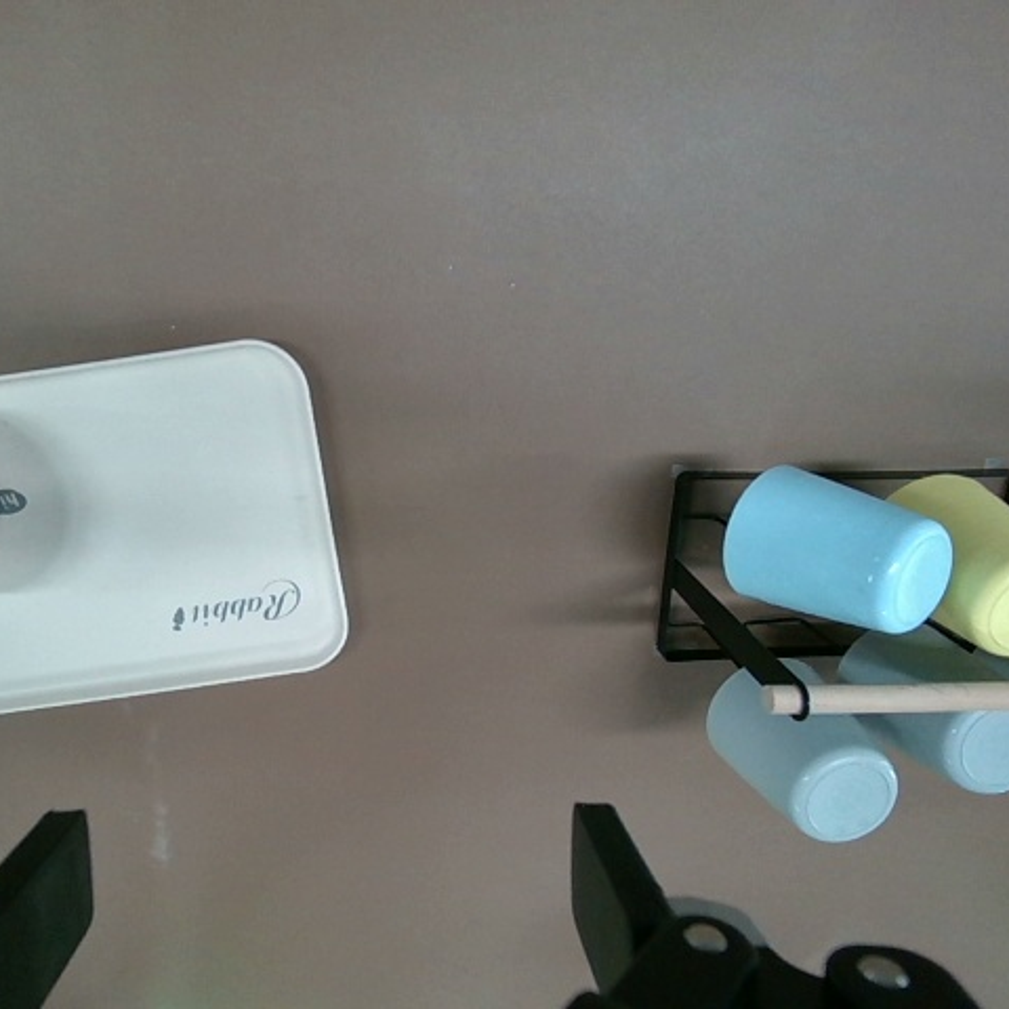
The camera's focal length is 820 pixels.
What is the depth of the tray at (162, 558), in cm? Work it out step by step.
Actual size: about 22.1 cm
Edges: (60, 369), (107, 698)
Apparent size = sqrt((107 - 60)^2 + (698 - 369)^2) = 332 px
Depth = focal length * actual size / apparent size = 820 * 22.1 / 332 = 54.6 cm
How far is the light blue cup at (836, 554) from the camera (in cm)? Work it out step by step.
Actual size: about 6.5 cm
Edges: (817, 614), (858, 491)
Apparent size = sqrt((858 - 817)^2 + (614 - 491)^2) = 130 px
Depth = focal length * actual size / apparent size = 820 * 6.5 / 130 = 41.0 cm
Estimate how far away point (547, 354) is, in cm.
49.3
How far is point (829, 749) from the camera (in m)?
0.404
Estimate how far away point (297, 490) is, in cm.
51.1
